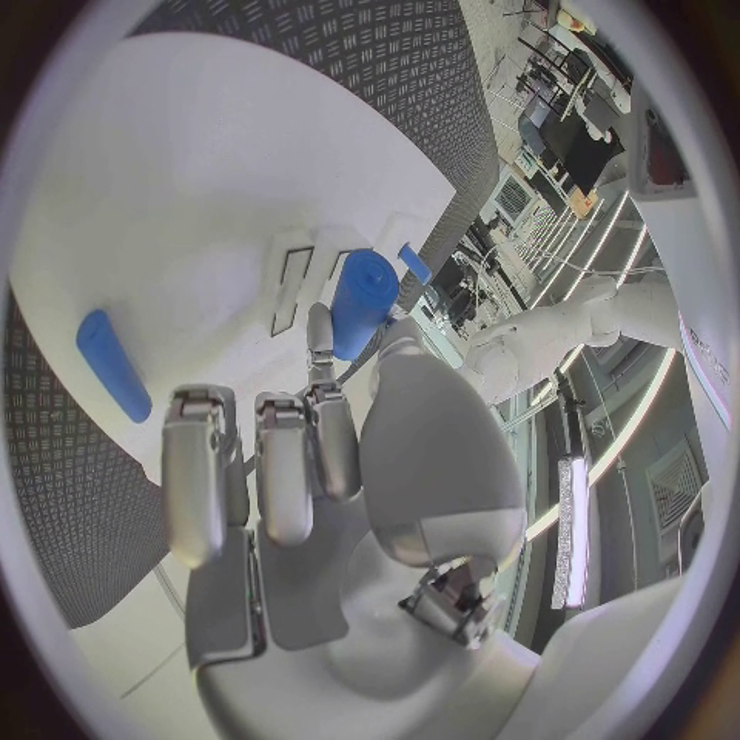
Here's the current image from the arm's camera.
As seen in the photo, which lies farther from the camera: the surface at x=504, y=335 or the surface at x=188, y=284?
surface at x=504, y=335
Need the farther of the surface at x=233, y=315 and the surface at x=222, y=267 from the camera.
surface at x=233, y=315
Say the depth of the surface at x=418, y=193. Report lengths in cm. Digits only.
17.5
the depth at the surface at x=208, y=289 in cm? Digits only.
8.0
